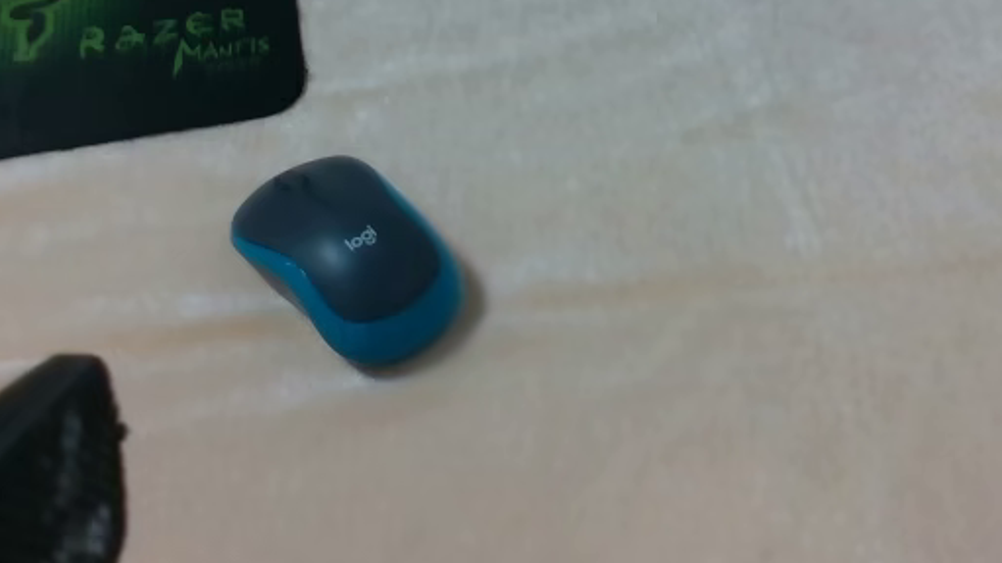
width of the mouse in scene = 5.1 cm
camera-to-mouse distance = 40.3 cm
